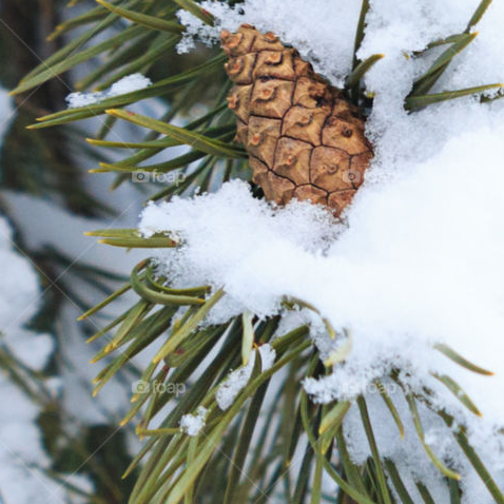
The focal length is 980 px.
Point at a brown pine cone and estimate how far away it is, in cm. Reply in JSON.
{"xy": [294, 123], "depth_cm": 20.3}
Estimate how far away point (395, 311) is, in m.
0.180
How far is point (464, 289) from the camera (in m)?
0.181
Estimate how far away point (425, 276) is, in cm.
18.2
